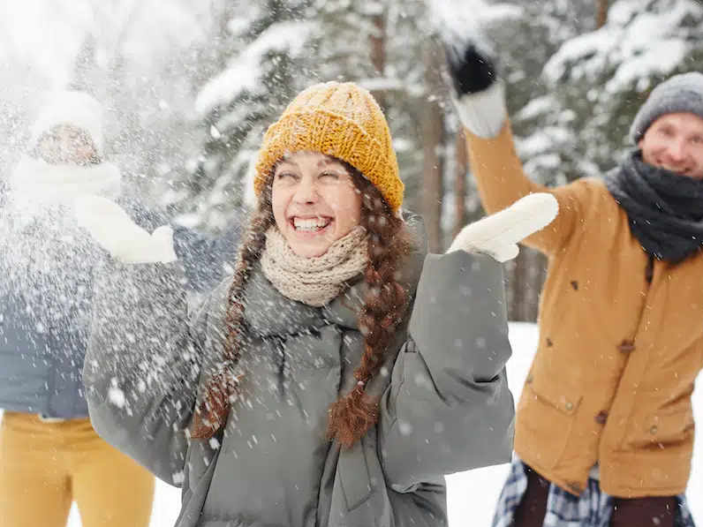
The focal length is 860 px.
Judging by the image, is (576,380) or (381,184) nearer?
(381,184)

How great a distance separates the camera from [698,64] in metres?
12.5

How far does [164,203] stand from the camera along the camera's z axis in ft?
13.9

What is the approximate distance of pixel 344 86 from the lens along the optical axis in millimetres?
2166

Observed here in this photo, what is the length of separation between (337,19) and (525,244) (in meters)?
10.1

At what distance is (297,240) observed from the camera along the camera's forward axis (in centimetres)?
203

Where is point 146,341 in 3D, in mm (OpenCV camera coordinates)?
(-454, 172, 1873)

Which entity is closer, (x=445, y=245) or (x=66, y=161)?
(x=66, y=161)

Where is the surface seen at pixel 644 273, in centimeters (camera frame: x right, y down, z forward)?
(101, 4, 298)

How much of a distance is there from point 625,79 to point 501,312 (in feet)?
38.7

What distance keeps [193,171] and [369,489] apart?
783cm

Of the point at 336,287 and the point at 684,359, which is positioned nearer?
the point at 336,287

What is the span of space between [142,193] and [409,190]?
15.0 metres

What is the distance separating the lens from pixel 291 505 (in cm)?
182

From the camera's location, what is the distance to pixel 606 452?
2932 millimetres

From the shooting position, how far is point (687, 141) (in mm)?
3126

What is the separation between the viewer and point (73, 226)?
3146 mm

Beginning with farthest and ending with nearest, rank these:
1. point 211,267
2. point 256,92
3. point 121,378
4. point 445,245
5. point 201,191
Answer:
point 445,245 → point 201,191 → point 256,92 → point 211,267 → point 121,378

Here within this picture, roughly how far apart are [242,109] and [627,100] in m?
6.37

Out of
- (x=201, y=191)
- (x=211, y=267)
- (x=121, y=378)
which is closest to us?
(x=121, y=378)

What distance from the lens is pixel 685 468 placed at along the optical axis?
2.94 meters

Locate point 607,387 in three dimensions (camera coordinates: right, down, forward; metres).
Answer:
(0.88, 0.43, 2.96)

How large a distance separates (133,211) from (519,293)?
2055cm
